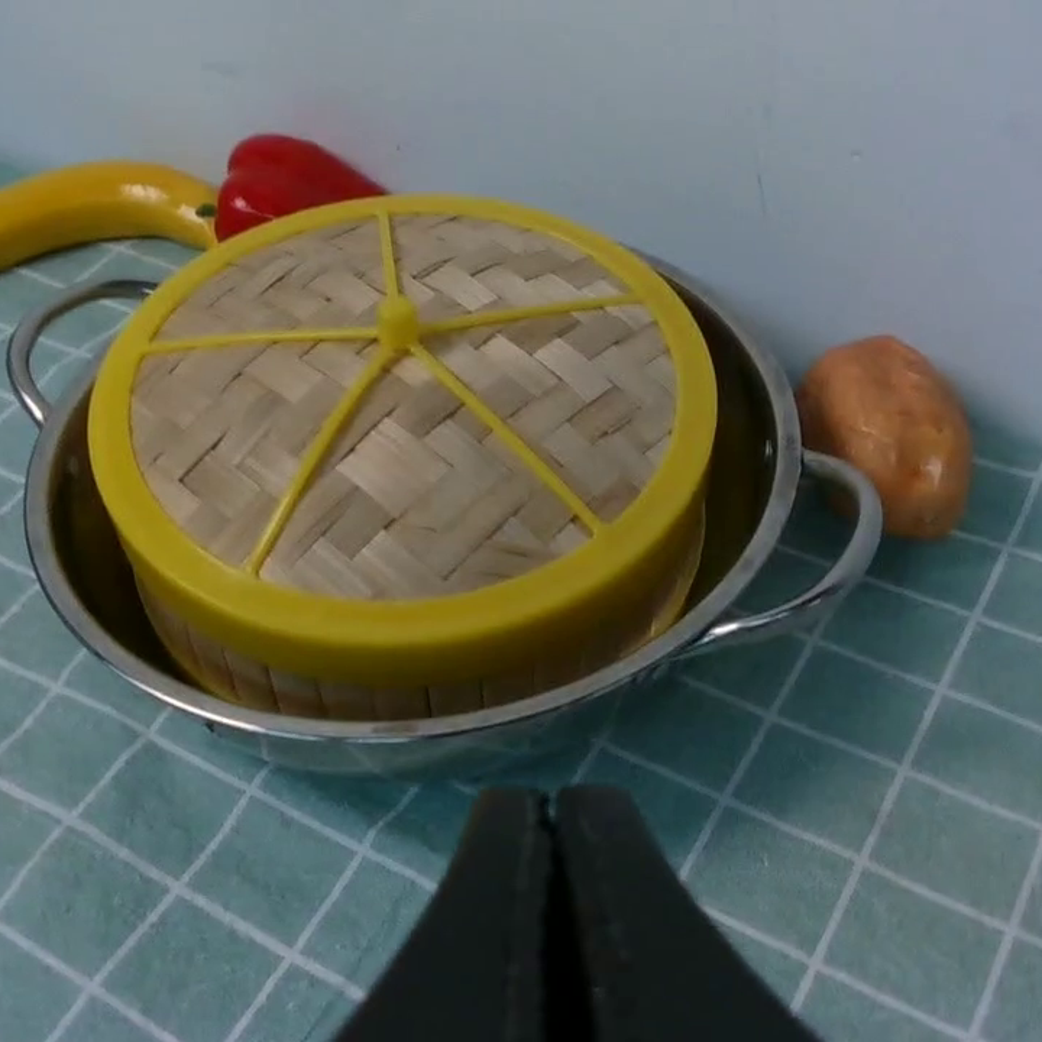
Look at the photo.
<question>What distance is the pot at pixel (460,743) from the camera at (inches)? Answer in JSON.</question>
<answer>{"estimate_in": 15.5}</answer>
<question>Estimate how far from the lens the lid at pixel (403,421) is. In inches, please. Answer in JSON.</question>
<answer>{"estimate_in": 17.0}</answer>
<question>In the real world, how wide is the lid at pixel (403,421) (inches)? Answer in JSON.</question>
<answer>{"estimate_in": 8.5}</answer>
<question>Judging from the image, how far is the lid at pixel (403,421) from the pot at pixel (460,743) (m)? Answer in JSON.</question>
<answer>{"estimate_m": 0.109}</answer>
